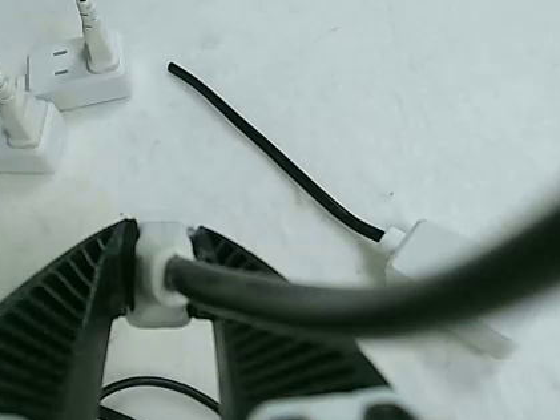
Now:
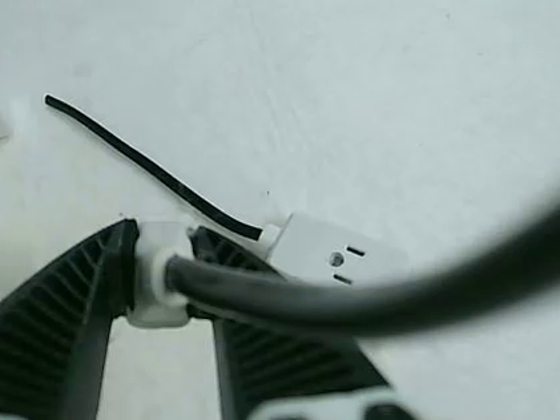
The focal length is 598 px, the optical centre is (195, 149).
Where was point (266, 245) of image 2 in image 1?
[389, 247]
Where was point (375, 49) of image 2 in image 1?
[523, 62]
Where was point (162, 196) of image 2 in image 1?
[278, 180]
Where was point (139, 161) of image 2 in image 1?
[257, 141]
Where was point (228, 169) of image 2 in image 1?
[350, 163]
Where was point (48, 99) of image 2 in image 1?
[171, 66]
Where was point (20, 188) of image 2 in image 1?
[134, 150]
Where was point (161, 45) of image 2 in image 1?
[291, 28]
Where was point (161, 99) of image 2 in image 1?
[286, 82]
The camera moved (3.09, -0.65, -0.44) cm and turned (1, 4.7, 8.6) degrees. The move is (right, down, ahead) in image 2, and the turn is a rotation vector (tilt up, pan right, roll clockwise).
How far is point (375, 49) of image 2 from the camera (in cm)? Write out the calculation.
Match in image 1: (523, 62)
Lens distortion: small
Corrected for the turn = (523, 62) rotated by (-1, -4.7, -8.6) degrees = (446, 33)
Parallax in x = 446 - 375 = 71 px
Pixels from centre = 446 - 195 = 251 px
Depth = (focal length * move right - pixels from centre * move ahead) / parallax = (598 * 3.09 - 251 * (-0.44)) / 71 = (1847.82 - (-110.44)) / 71 = 1958.26 / 71 = 27.6 cm
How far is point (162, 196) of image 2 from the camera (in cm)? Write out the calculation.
Match in image 1: (278, 180)
Lens distortion: small
Corrected for the turn = (278, 180) rotated by (-1, -4.7, -8.6) degrees = (233, 181)
Parallax in x = 233 - 162 = 71 px
Pixels from centre = 233 - 195 = 38 px
Depth = (focal length * move right - pixels from centre * move ahead) / parallax = (598 * 3.09 - 38 * (-0.44)) / 71 = (1847.82 - (-16.72)) / 71 = 1864.54 / 71 = 26.3 cm
